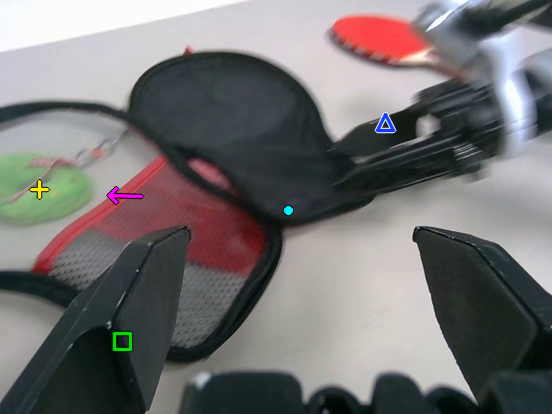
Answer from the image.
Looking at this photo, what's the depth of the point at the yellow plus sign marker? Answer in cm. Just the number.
23.6

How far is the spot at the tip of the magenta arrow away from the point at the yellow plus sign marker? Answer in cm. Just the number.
4.7

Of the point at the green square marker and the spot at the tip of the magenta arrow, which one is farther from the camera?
spot at the tip of the magenta arrow

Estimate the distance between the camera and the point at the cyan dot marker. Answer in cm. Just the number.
23.7

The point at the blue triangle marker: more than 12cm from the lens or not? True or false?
True

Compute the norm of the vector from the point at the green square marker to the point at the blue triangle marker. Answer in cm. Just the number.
26.3

